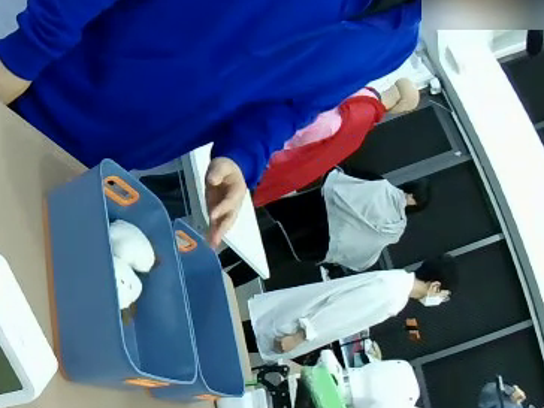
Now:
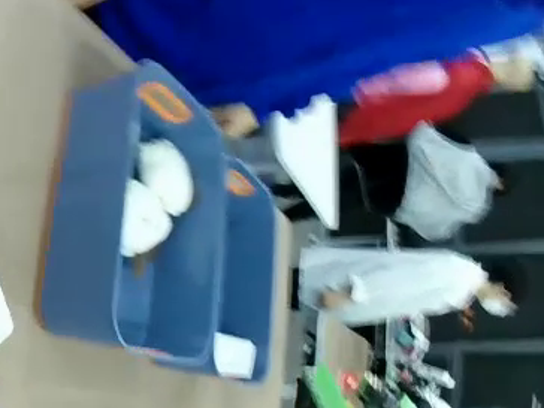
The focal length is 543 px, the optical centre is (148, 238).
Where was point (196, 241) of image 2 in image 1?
[164, 291]
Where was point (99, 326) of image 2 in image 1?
[114, 360]
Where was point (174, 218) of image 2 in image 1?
[142, 278]
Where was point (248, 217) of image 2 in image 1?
[198, 265]
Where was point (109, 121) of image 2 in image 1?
[85, 208]
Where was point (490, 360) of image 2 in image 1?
[450, 364]
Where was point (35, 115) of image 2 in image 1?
[25, 215]
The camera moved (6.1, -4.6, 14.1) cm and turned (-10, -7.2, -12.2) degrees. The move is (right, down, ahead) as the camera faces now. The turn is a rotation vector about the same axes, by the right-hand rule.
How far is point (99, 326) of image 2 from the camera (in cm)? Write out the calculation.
Same point in image 1: (114, 360)
Lens distortion: small
Without the rotation = (114, 360) rotated by (10, 7.2, 12.2) degrees = (167, 261)
Parallax in x = 167 - 99 = 68 px
Pixels from centre = 167 - 148 = 19 px
Depth = (focal length × move right - pixels from centre × move ahead) / parallax = (543 × 6.1 - 19 × 14.1) / 68 = (3312.3 - 267.9) / 68 = 3044.4 / 68 = 44.8 cm
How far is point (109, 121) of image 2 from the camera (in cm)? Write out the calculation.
Same point in image 1: (85, 208)
Lens distortion: small
Without the rotation = (85, 208) rotated by (10, 7.2, 12.2) degrees = (171, 106)
Parallax in x = 171 - 109 = 62 px
Pixels from centre = 171 - 148 = 23 px
Depth = (focal length × move right - pixels from centre × move ahead) / parallax = (543 × 6.1 - 23 × 14.1) / 62 = (3312.3 - 324.3) / 62 = 2988 / 62 = 48.2 cm
